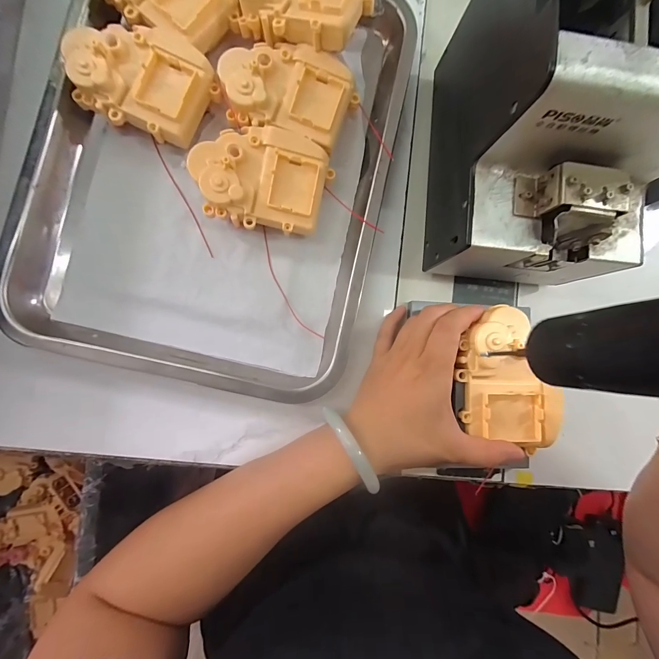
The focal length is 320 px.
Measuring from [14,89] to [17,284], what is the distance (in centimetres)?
16.1

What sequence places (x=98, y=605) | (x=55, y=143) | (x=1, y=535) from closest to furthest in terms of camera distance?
(x=98, y=605), (x=55, y=143), (x=1, y=535)

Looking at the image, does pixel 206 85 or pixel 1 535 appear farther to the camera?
pixel 1 535

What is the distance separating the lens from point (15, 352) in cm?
24.6

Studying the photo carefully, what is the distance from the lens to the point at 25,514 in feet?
1.536

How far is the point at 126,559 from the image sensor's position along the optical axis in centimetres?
21.3

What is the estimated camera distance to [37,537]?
0.479 m

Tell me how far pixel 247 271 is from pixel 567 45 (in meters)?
0.225

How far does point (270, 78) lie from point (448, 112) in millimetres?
149

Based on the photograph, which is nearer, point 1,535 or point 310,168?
point 310,168

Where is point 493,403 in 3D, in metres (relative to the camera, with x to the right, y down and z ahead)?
(0.113, 0.051, 0.222)

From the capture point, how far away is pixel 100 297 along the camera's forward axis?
0.252 m

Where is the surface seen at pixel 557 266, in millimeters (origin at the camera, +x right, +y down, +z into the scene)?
(161, -44, 228)

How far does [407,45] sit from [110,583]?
447 millimetres

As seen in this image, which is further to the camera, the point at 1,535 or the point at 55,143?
the point at 1,535

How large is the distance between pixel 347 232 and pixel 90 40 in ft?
0.726

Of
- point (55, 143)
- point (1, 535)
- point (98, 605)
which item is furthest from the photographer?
point (1, 535)

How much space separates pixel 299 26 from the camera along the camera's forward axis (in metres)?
0.237

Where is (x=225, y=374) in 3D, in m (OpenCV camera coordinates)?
(-0.078, 0.034, 0.244)

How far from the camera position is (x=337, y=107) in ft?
0.808

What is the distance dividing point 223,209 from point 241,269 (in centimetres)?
4.8

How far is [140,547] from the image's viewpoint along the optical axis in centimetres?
21.8

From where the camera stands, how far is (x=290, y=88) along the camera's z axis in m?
0.248
